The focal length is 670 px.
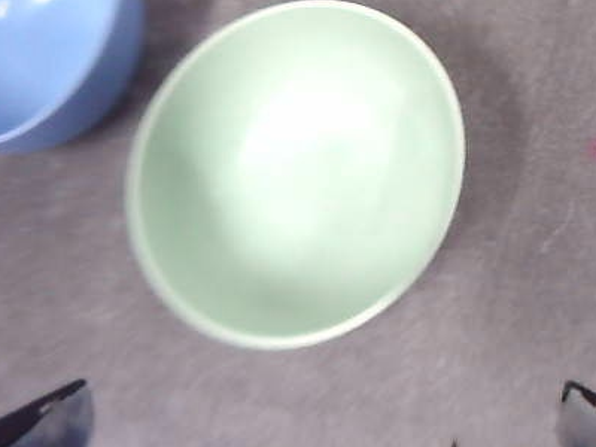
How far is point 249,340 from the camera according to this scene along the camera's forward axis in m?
0.247

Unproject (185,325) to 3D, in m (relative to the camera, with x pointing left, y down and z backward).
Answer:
(0.053, 0.048, -0.317)

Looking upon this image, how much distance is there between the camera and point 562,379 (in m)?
0.253

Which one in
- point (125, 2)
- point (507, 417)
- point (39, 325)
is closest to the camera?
point (507, 417)

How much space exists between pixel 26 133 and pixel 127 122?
59mm

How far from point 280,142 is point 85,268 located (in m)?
0.120

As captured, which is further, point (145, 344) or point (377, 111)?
point (145, 344)

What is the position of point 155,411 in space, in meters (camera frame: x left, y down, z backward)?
(0.066, 0.087, -0.309)

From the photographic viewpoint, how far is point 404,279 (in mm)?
228

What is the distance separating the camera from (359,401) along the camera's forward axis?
0.278 metres

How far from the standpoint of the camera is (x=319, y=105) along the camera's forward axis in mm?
307

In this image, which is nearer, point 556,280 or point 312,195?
point 556,280

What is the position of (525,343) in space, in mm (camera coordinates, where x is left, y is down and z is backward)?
(-90, 48, -261)

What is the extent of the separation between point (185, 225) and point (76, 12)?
15.8 centimetres

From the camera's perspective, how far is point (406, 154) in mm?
282

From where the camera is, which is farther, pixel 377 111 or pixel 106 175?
pixel 106 175

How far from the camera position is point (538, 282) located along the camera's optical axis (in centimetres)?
26.5

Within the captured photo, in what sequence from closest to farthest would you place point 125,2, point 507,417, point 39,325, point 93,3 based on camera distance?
point 507,417 < point 125,2 < point 39,325 < point 93,3

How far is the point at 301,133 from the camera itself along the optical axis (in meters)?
0.310

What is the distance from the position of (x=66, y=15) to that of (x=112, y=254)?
0.140 meters

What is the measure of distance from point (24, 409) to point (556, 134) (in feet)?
0.794

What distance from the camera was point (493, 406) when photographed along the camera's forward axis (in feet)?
0.849

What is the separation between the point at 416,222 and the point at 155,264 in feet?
0.348
